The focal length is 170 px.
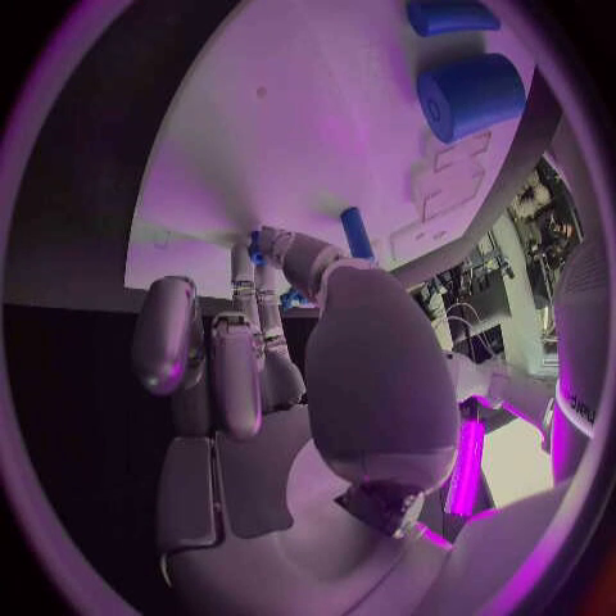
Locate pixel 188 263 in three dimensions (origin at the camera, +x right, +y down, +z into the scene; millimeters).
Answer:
(-103, -31, 133)

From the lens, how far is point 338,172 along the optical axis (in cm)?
10.1

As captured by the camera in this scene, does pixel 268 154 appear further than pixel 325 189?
No

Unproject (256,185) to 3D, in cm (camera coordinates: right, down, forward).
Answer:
(-2.9, -5.9, 9.3)

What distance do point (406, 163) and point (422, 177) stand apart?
0.086ft

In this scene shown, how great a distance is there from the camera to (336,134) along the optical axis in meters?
0.08

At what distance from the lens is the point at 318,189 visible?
0.363 feet

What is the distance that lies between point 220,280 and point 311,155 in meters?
0.14

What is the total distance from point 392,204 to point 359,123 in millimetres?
89

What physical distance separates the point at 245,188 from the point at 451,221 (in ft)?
0.90

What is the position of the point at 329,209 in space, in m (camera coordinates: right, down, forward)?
(0.021, -0.063, 0.133)

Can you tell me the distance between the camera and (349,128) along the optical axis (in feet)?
0.24

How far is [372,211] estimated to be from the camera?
5.79 inches

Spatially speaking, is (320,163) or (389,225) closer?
(320,163)

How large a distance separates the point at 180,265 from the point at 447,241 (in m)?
0.43

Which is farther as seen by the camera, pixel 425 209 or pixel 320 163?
pixel 425 209

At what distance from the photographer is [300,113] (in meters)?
0.06

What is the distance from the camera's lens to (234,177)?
0.272ft

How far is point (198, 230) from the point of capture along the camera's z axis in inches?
4.16

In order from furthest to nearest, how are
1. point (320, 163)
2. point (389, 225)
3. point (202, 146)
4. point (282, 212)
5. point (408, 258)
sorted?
point (408, 258)
point (389, 225)
point (282, 212)
point (320, 163)
point (202, 146)

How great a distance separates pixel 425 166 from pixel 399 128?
0.05 m

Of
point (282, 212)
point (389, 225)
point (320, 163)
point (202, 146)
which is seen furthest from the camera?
point (389, 225)

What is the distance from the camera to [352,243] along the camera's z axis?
12.3cm
